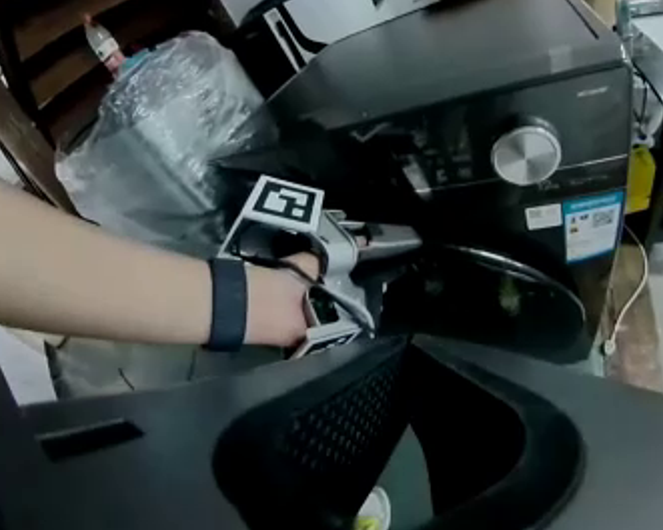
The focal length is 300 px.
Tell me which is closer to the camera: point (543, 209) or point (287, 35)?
point (543, 209)

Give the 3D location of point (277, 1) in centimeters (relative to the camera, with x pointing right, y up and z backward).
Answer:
(-27.8, 98.7, -92.3)

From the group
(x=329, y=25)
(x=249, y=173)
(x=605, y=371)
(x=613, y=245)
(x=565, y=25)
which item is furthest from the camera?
(x=329, y=25)

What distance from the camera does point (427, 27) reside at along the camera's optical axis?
39.4cm

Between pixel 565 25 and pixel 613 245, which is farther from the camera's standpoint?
pixel 613 245

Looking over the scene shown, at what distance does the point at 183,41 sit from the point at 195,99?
18.2 cm

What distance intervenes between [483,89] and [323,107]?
0.224m

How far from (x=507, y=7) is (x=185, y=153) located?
77.1 centimetres

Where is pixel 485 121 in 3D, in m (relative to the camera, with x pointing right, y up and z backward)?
(0.129, 0.121, -0.215)

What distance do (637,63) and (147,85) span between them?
1.306 m

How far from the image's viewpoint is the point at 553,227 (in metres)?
0.278

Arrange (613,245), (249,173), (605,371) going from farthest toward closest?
(605,371)
(249,173)
(613,245)

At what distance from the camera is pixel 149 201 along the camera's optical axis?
0.785m

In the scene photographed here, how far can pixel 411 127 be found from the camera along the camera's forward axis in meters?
0.254

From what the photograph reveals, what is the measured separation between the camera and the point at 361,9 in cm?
92.4

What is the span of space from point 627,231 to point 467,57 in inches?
37.69

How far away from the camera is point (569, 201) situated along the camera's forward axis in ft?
0.797

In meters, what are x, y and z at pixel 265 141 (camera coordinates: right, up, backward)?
(-0.094, 0.160, -0.391)

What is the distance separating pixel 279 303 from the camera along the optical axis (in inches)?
9.68

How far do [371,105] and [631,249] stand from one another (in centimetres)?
100.7

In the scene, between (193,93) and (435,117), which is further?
(193,93)

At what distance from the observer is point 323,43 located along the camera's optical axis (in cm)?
100.5

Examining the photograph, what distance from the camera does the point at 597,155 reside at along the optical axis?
0.192m
